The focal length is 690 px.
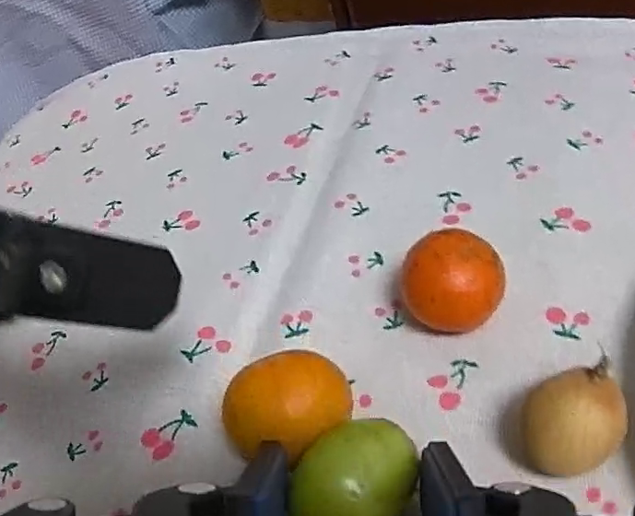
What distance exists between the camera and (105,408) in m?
0.22

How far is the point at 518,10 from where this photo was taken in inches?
15.17

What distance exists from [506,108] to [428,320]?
0.13 metres

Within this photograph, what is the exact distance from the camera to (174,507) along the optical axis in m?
0.09

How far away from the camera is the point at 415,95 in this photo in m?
0.31

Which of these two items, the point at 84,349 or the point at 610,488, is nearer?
the point at 610,488

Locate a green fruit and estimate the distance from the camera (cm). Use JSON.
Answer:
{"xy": [354, 482], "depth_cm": 13.5}

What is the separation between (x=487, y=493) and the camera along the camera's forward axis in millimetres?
103

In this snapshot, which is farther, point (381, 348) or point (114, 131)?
point (114, 131)

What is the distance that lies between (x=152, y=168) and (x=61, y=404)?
13.7 cm

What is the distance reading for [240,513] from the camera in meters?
0.10

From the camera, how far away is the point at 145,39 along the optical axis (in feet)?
1.95

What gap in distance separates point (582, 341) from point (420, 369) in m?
0.05

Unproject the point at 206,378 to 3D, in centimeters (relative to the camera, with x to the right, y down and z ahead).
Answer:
(-3.6, 3.9, 21.8)

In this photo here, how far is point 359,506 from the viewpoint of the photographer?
0.439ft

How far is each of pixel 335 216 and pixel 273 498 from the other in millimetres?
157

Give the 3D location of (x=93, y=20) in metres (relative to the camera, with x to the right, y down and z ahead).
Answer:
(-0.208, -0.221, 0.588)

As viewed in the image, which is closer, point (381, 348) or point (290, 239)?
point (381, 348)
